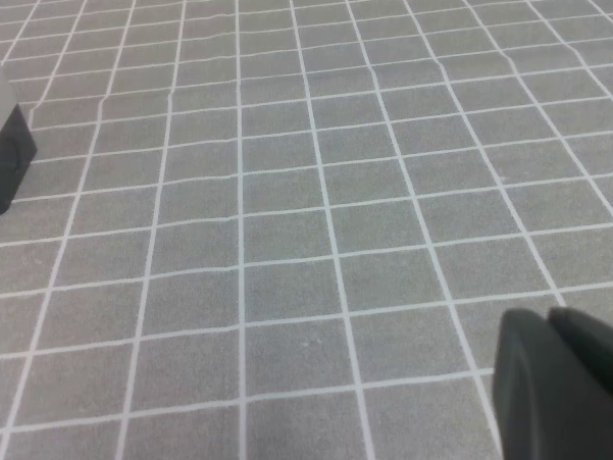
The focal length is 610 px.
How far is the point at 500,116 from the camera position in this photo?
388 mm

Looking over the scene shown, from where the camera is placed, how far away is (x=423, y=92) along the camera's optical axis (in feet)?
1.369

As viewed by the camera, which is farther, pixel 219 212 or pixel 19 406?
pixel 219 212

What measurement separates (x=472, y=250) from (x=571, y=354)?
0.226m

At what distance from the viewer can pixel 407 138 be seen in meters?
0.380

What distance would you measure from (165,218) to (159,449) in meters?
0.139

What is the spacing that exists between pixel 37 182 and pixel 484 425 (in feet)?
0.951

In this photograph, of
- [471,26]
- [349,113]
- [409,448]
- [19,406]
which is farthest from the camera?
[471,26]

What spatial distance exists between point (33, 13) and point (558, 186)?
486mm

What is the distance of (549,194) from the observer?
331mm

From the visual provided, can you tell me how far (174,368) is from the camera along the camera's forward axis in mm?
267

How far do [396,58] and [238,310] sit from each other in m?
0.252

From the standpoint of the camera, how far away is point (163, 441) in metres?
0.242

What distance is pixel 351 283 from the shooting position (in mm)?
295

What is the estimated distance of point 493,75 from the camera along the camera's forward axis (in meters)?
0.425

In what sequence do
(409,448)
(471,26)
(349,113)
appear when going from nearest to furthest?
1. (409,448)
2. (349,113)
3. (471,26)

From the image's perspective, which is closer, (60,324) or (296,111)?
(60,324)

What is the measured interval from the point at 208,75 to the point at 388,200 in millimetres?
194

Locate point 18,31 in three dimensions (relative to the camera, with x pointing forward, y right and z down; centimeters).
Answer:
(54.8, -25.2, -17.5)

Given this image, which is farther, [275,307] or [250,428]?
[275,307]

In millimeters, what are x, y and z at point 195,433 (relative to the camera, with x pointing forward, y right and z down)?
(243, -44, 81)

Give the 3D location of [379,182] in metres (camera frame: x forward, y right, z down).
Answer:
(0.350, 0.042, -0.027)

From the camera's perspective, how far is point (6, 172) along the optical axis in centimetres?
36.2
